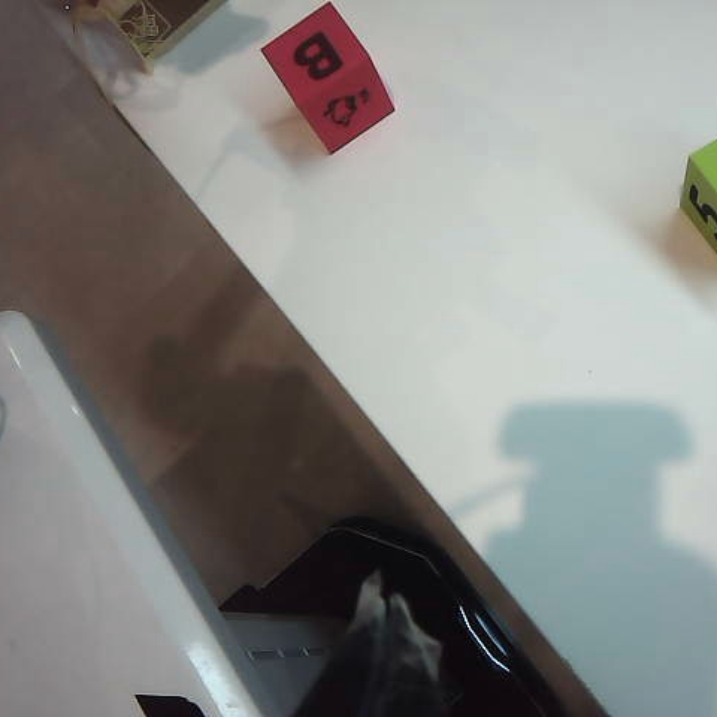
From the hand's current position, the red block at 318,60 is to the left.
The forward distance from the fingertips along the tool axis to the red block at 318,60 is 35.4 cm.
